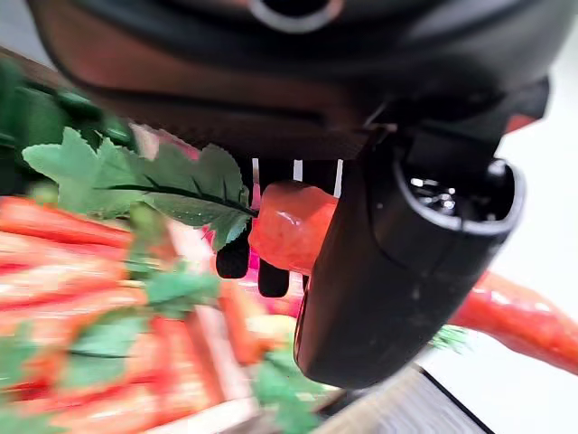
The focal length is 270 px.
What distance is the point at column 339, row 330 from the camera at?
The point at column 339, row 330 sits 7.1 centimeters from the camera.
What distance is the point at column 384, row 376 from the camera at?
The point at column 384, row 376 sits 8.0 centimeters from the camera.
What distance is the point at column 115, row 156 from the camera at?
The point at column 115, row 156 sits 9.8 centimeters from the camera.
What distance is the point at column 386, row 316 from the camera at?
The point at column 386, row 316 sits 6.4 centimeters from the camera.
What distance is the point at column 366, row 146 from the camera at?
The point at column 366, row 146 sits 6.0 centimeters from the camera.
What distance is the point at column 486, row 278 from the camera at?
The point at column 486, row 278 sits 10.9 centimeters from the camera.
